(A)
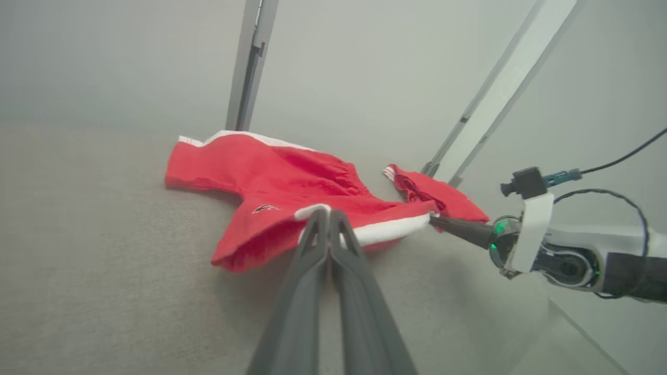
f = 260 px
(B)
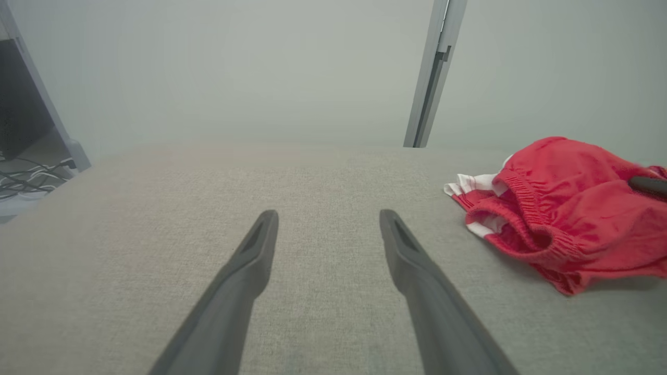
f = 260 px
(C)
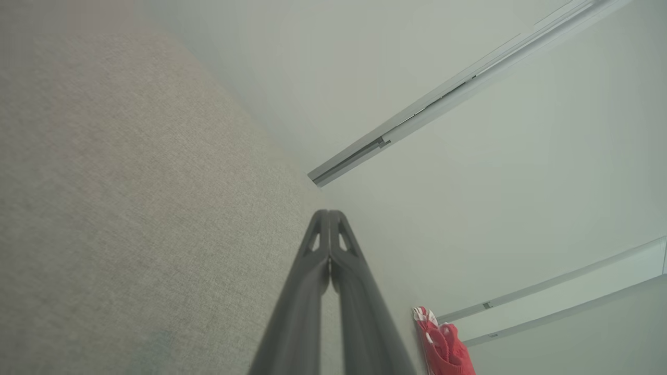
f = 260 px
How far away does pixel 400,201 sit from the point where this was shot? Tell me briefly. Approximately 33.5 inches.
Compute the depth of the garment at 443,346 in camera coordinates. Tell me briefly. Close to 18.8 inches.
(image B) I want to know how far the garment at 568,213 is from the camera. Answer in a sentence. The camera is 7.4 inches from the garment at 568,213.
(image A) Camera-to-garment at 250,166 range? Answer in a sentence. I'd say 13.5 inches.
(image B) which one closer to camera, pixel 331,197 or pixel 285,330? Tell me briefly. pixel 285,330
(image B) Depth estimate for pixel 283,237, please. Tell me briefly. Maybe 9.0 inches.
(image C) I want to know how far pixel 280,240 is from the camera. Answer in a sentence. Its depth is about 11.2 inches.
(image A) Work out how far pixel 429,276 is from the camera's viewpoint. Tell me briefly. 14.2 inches, roughly.
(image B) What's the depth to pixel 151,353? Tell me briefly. Estimated at 5.8 inches.
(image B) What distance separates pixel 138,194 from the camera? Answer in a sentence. Its depth is about 11.0 inches.
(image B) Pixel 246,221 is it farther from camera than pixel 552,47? no
